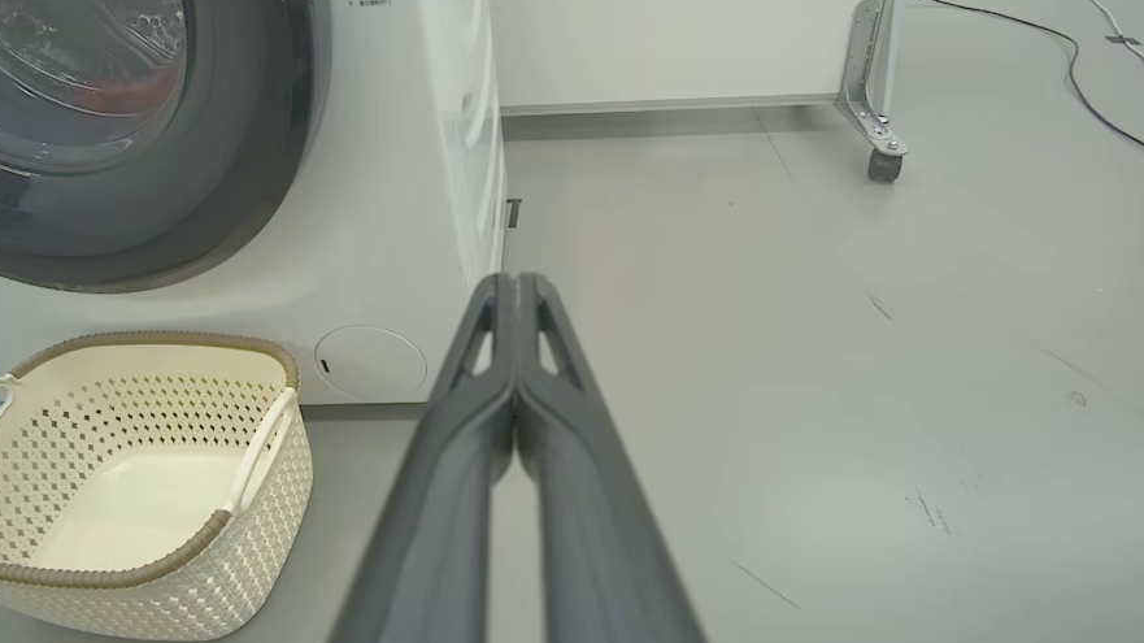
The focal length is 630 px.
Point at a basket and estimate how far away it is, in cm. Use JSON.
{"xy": [111, 512], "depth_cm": 58.1}
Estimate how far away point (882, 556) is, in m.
0.48
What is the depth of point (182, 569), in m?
0.41
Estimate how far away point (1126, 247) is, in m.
0.74
